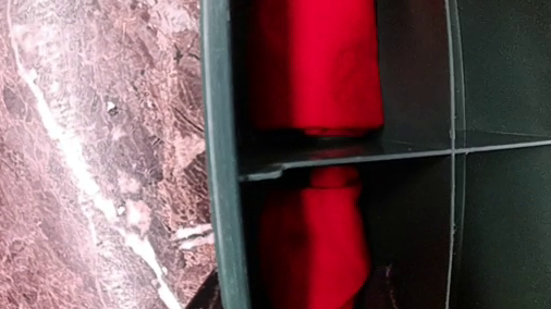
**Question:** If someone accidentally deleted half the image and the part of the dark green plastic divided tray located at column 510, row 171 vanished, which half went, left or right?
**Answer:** right

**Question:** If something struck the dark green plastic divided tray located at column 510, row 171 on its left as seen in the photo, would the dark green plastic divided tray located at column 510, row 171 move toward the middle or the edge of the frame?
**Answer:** the edge

